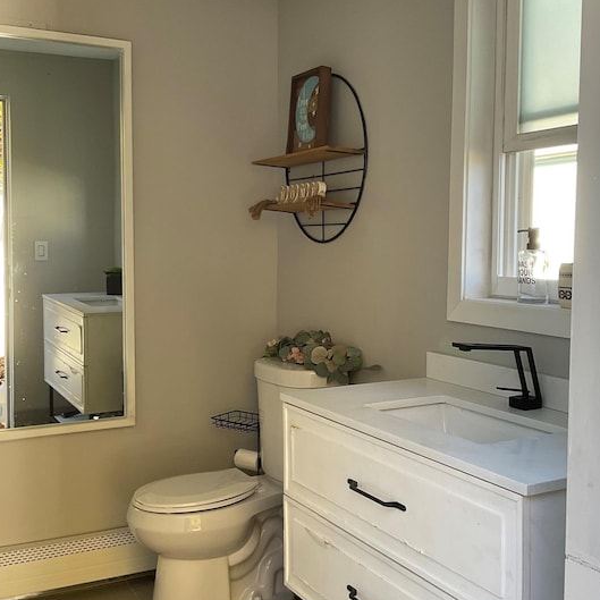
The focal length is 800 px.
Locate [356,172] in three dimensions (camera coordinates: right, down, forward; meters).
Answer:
(0.19, -0.43, 2.68)

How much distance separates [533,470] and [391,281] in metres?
1.16

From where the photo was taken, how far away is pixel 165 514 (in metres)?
2.47

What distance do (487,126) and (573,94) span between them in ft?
0.90

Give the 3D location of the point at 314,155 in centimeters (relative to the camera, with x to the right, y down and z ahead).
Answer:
(5, -49, 273)

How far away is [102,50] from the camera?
286 centimetres

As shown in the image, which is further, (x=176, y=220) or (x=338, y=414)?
(x=176, y=220)

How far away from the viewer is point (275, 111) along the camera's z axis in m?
3.18

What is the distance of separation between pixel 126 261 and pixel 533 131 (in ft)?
5.01

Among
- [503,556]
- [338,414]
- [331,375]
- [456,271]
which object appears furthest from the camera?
[331,375]

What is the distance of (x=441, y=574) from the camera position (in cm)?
159

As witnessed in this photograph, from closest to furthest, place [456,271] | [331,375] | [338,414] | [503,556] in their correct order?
[503,556] < [338,414] < [456,271] < [331,375]

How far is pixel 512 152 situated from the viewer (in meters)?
2.18

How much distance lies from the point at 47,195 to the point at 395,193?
4.04 ft

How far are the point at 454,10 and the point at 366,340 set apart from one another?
1.07 m

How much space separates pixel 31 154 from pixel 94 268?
17.6 inches

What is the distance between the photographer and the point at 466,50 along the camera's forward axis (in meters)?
2.19

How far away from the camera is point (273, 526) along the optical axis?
107 inches

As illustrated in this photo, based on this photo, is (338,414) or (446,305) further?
(446,305)

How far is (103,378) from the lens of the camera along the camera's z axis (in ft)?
9.60

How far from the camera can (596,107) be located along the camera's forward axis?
2.78 ft

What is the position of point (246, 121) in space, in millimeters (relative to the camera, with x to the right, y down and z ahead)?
(-209, -698, 3134)

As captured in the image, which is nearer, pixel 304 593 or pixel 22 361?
pixel 304 593
